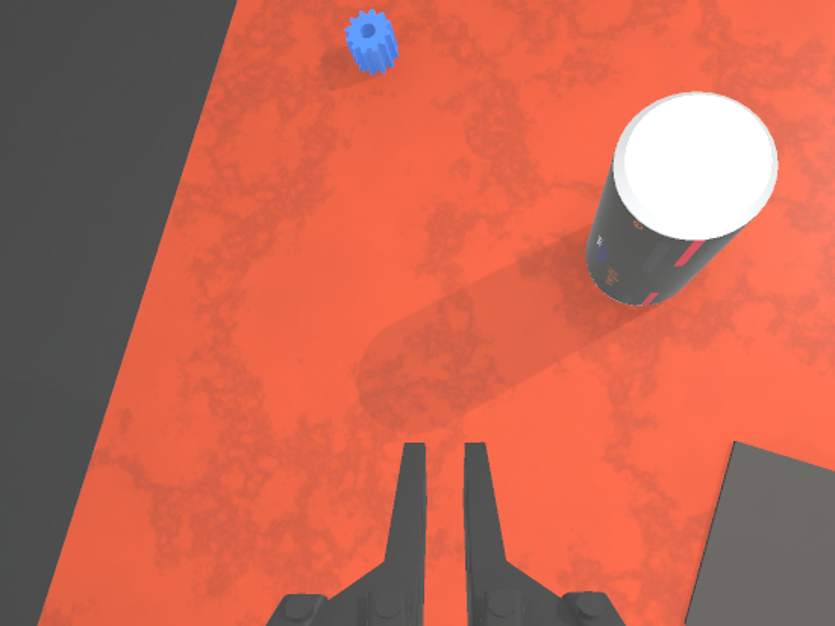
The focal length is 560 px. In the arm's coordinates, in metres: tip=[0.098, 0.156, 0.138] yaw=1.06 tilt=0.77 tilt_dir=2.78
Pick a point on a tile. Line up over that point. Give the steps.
Tile: at (813, 567)
Where the gripper would land if it went straight down: (494, 454)
Offset right in the image ≈ 0.176 m
Offset up in the image ≈ -0.063 m
Image right, in the arm's axes = (cos(yaw), sin(yaw)) = (cos(1.06), sin(1.06)) = (0.489, 0.872)
Image up, in the arm's axes = (-sin(yaw), cos(yaw)) = (-0.872, 0.489)
Move = offset right · image right + offset up · image up = 0.176 · (0.489, 0.872) + (-0.063) · (-0.872, 0.489) = (0.141, 0.123) m
New position = tip + move = (0.098, 0.156) + (0.141, 0.123) = (0.239, 0.279) m
Distance to move = √(0.141² + 0.123²) = 0.187 m
Lined up before moving (within 0.02 m)? 0.187 ≥ 0.02, so no
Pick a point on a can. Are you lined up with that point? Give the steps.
Can: at (678, 194)
Where the gripper would land if it went straight down: (494, 454)
Offset right in the image ≈ 0.084 m
Offset up in the image ≈ 0.107 m
Image right, in the arm's axes = (cos(yaw), sin(yaw)) = (cos(1.06), sin(1.06)) = (0.489, 0.872)
Image up, in the arm's axes = (-sin(yaw), cos(yaw)) = (-0.872, 0.489)
Move = offset right · image right + offset up · image up = 0.084 · (0.489, 0.872) + 0.107 · (-0.872, 0.489) = (-0.052, 0.126) m
New position = tip + move = (0.098, 0.156) + (-0.052, 0.126) = (0.046, 0.282) m
Distance to move = √((-0.052)² + 0.126²) = 0.136 m
Lined up (within 0.02 m)? 0.136 ≥ 0.02, so no
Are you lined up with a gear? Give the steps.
Gear: at (372, 41)
Where the gripper would land if it went straight down: (494, 454)
Offset right in the image ≈ -0.075 m
Offset up in the image ≈ 0.271 m
Image right, in the arm's axes = (cos(yaw), sin(yaw)) = (cos(1.06), sin(1.06)) = (0.489, 0.872)
Image up, in the arm's axes = (-sin(yaw), cos(yaw)) = (-0.872, 0.489)
Move = offset right · image right + offset up · image up = -0.075 · (0.489, 0.872) + 0.271 · (-0.872, 0.489) = (-0.273, 0.067) m
New position = tip + move = (0.098, 0.156) + (-0.273, 0.067) = (-0.175, 0.223) m
Distance to move = √((-0.273)² + 0.067²) = 0.281 m
Lined up (within 0.02 m)? 0.281 ≥ 0.02, so no
